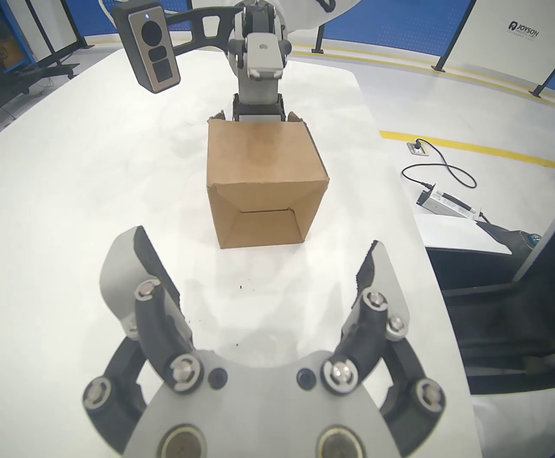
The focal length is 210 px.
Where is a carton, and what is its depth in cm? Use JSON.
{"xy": [265, 173], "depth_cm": 13.8}
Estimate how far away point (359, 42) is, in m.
2.29
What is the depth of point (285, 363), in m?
0.14
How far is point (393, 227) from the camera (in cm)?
22.4
